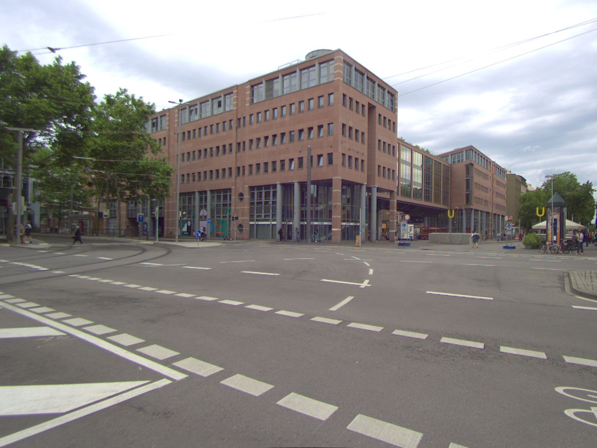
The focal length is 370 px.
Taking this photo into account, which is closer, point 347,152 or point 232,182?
point 347,152

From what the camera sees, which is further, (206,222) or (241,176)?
(206,222)

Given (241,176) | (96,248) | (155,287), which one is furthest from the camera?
(241,176)

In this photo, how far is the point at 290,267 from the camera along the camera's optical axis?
40.4 ft

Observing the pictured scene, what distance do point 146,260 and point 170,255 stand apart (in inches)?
107

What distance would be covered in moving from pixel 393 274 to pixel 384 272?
0.39 metres

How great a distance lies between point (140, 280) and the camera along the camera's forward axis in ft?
30.6

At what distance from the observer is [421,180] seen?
73316 millimetres

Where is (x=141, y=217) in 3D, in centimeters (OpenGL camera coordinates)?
(-2721, 115, -6488)

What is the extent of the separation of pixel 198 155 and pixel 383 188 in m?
27.4

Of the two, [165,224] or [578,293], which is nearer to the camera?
[578,293]

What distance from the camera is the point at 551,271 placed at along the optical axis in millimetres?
13804

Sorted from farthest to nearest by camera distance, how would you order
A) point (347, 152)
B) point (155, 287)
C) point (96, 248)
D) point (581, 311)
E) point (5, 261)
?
point (347, 152) → point (96, 248) → point (5, 261) → point (155, 287) → point (581, 311)

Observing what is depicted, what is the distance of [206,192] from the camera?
176 feet

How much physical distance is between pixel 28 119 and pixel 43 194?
35252mm

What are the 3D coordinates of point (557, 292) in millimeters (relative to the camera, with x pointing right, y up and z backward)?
(6505, -1646, -8994)

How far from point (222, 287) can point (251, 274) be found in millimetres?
2120

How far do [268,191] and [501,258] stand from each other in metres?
31.4

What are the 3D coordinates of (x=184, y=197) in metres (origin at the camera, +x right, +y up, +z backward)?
(-17.56, 3.95, -57.42)

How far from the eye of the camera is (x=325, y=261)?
47.1ft

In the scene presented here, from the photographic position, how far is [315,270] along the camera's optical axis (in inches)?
458

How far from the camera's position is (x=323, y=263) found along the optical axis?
44.4ft

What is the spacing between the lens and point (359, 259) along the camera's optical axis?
16236 millimetres
